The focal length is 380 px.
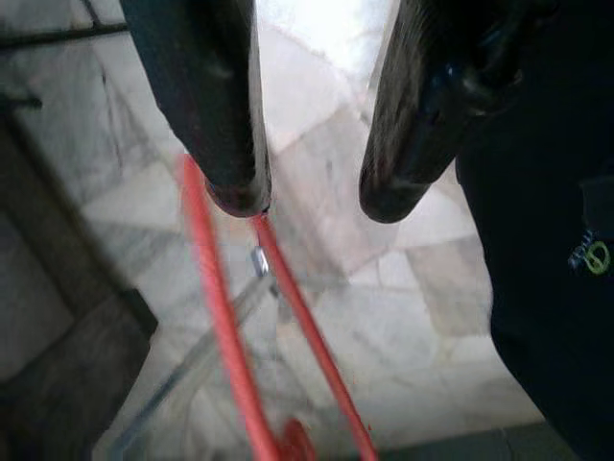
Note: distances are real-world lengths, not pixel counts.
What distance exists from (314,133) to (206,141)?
0.730 meters

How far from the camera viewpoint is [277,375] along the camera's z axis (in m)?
0.985

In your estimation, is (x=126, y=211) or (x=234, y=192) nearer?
(x=234, y=192)

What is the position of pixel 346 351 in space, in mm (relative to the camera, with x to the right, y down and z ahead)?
(93, 280, 912)

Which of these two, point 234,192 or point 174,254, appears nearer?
point 234,192

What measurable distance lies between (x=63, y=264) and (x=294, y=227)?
490mm

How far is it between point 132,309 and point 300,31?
0.720 metres

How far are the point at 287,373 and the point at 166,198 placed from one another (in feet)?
1.735

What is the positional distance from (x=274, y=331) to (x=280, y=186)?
1.196 ft

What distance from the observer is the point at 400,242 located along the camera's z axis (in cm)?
80.0

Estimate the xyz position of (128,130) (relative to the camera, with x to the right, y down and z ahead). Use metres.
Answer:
(-0.393, -0.228, 0.821)

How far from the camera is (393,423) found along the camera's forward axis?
0.959 m

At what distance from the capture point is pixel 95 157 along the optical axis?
856 millimetres

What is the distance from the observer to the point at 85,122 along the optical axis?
83.6 centimetres

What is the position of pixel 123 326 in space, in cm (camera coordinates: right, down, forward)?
(-42.0, 20.7, 85.4)

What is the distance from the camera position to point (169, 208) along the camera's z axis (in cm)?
86.4

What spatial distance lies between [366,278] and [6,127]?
2.788 feet

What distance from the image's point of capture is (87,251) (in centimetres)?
85.7

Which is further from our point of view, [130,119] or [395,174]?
[130,119]

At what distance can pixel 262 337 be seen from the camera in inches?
37.51

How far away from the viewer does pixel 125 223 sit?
0.897 metres
